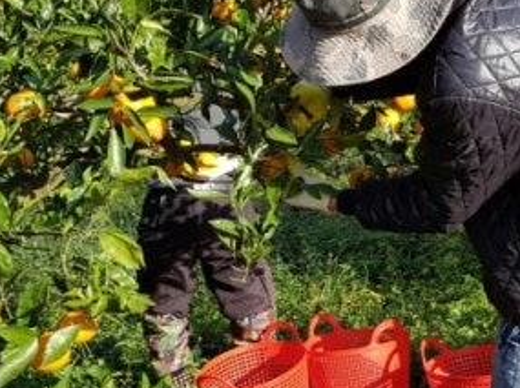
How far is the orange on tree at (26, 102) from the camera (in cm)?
149.6
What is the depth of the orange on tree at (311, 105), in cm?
159.5
